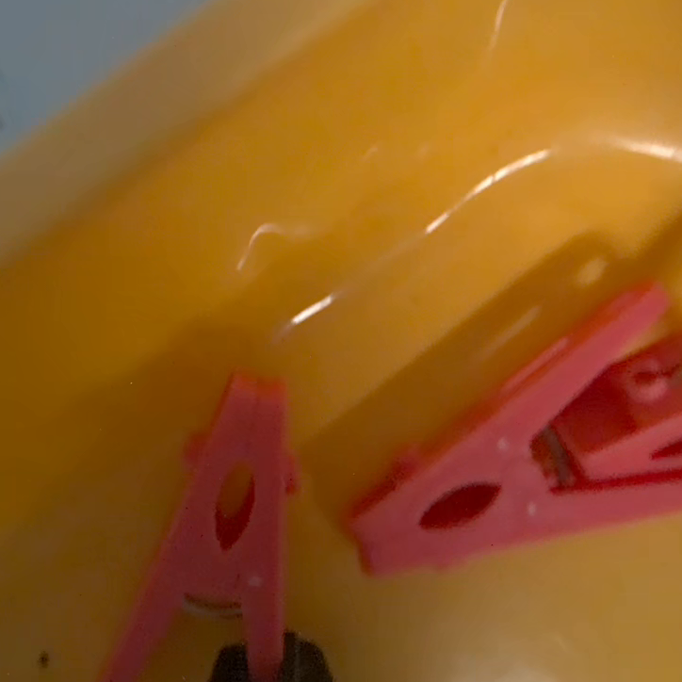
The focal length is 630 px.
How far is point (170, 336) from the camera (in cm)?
10.1
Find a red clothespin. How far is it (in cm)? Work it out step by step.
Location: (215, 565)
Edge pixels: (153, 561), (284, 612)
Size in the image = √((284 − 153)² + (612 − 561)²) = 141 px
True size ≈ 2.1 cm
Depth = focal length × true size / size in the image = 630 × 2.1 / 141 = 9.4 cm
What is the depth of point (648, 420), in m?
0.09
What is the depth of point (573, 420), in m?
0.09
